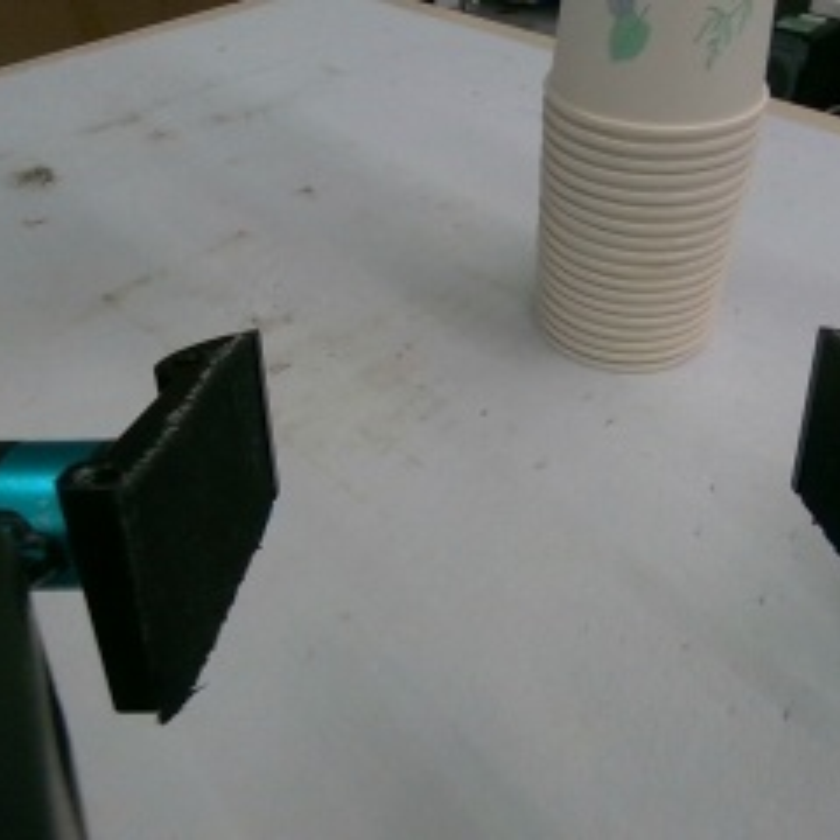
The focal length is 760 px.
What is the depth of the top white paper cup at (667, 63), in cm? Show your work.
Physical size ≈ 6.2 cm
Edges: (554, 63), (764, 63)
Apparent size = 764 - 554 = 210 px
Distance from the camera = focal length · physical size / apparent size = 760 · 6.2 / 210 = 22.4 cm
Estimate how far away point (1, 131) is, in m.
0.462
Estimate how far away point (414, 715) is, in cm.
19.3
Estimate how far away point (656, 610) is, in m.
0.213
